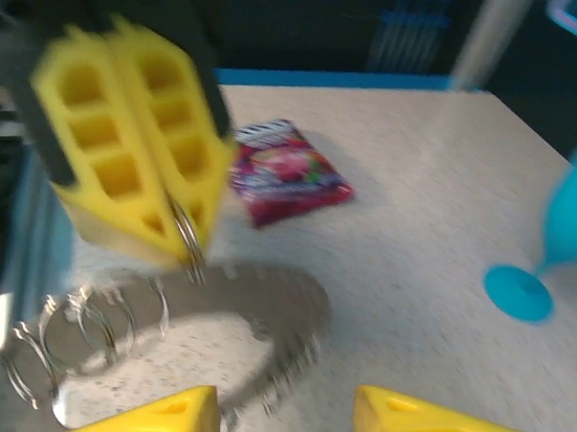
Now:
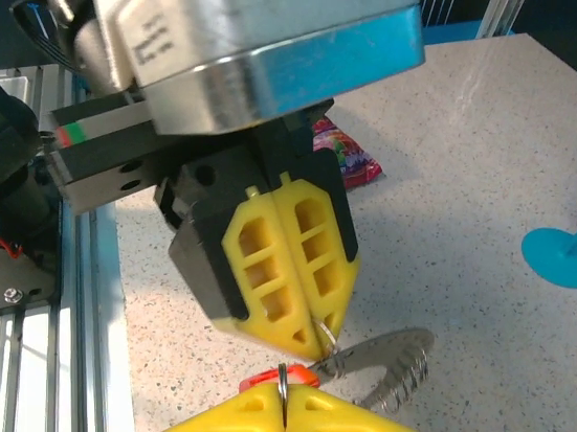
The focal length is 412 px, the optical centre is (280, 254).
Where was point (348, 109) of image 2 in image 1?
[327, 135]
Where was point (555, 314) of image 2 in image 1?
[513, 346]
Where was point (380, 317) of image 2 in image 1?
[343, 334]
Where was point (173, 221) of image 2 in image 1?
moved
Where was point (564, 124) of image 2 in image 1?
[525, 175]
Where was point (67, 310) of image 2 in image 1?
[7, 295]
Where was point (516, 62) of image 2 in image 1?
[483, 116]
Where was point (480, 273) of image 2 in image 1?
[443, 301]
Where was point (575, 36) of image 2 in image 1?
[535, 100]
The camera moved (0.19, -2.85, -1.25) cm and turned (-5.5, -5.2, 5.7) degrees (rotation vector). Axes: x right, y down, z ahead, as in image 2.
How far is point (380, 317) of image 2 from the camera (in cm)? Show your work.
In image 1: (343, 334)
Lens distortion: small
With the camera's turn undone = (343, 334) rotated by (5.5, 5.2, -5.7) degrees = (387, 286)
Disparity in y = 286 - 317 = -31 px
Pixels from centre = 286 - 254 = 32 px
Depth = (focal length * move down - pixels from centre * move ahead) / disparity = (412 * (-2.85) - 32 * (-1.25)) / (-31) = (-1174.2 - (-40)) / (-31) = -1134.2 / (-31) = 36.6 cm
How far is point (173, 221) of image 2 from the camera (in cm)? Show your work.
In image 1: it moved, so can't triangulate
Depth by eye: about 15.4 cm
